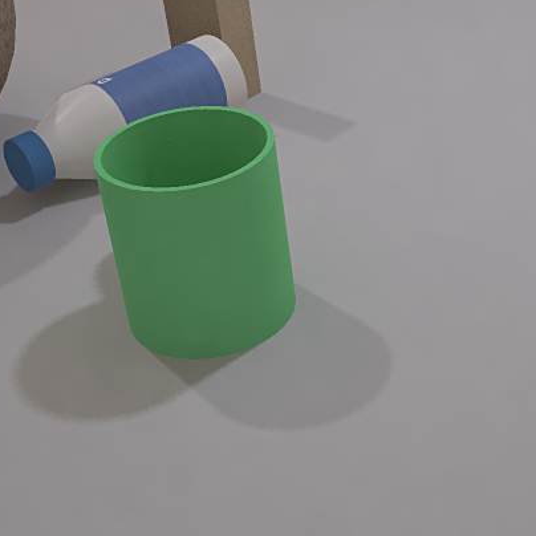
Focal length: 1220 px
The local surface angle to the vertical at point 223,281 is 0°.
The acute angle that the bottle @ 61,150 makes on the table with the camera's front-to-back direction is 54°.
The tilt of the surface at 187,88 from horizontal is 60°.
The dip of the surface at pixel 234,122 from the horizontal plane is 90°.
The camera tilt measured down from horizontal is 32°.
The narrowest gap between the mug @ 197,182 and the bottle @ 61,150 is 6.1 centimeters.
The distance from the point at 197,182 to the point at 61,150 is 11.3 centimeters.
